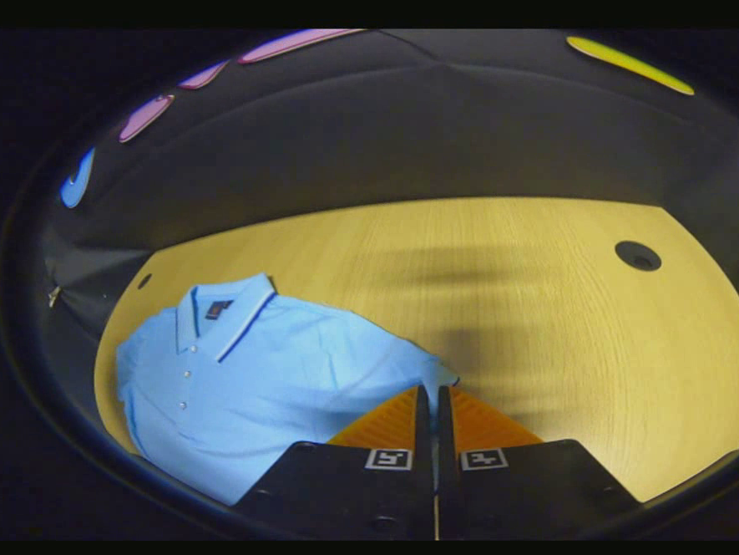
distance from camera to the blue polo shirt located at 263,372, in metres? 0.206
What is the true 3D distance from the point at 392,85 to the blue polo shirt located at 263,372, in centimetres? 32.2
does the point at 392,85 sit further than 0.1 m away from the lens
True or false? True.
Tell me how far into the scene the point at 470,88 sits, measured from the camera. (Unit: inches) 7.3
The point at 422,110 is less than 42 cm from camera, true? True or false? True.
